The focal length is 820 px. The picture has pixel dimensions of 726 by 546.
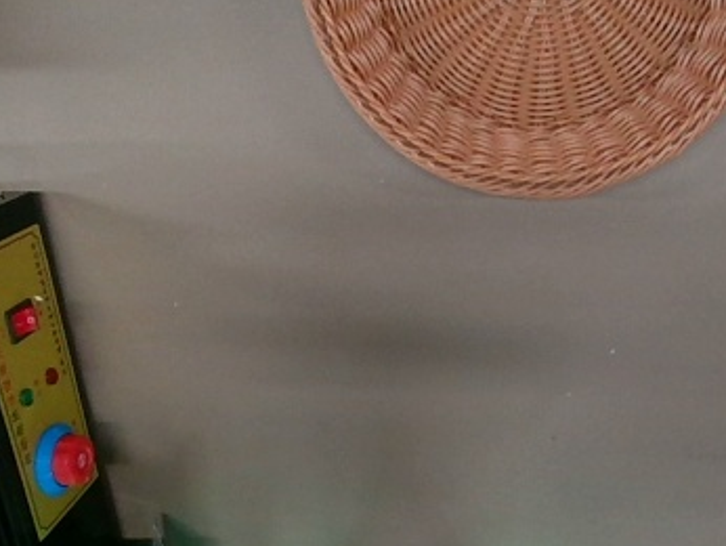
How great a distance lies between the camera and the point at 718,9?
504 millimetres

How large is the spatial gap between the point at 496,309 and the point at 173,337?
0.27 meters

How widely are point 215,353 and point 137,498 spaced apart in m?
0.18

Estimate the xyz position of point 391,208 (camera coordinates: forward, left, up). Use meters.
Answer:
(0.611, -0.022, 0.046)

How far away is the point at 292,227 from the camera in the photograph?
0.63m

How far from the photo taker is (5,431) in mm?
608

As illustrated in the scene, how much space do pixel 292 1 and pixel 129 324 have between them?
29.1 centimetres

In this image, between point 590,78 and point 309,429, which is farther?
point 309,429

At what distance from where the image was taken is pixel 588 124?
1.786ft

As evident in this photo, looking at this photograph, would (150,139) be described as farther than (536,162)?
Yes

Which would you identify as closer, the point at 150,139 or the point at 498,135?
the point at 498,135

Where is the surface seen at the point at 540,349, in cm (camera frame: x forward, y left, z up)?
(62.4, -13.9, -6.0)

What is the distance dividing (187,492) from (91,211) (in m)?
0.26

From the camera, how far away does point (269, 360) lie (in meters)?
0.68

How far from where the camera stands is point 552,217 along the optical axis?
23.13 inches

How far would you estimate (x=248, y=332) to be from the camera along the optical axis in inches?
26.41

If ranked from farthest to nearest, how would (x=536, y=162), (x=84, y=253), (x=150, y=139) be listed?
1. (x=84, y=253)
2. (x=150, y=139)
3. (x=536, y=162)

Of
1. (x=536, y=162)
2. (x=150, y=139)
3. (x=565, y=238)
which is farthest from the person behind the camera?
(x=150, y=139)

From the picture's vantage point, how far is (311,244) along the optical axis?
0.63 m

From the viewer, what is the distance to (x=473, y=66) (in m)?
0.56

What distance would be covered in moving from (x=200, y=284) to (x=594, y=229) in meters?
0.31

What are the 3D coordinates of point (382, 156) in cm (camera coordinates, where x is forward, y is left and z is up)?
(60.0, -1.6, 8.2)

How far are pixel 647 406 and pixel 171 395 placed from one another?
398 mm
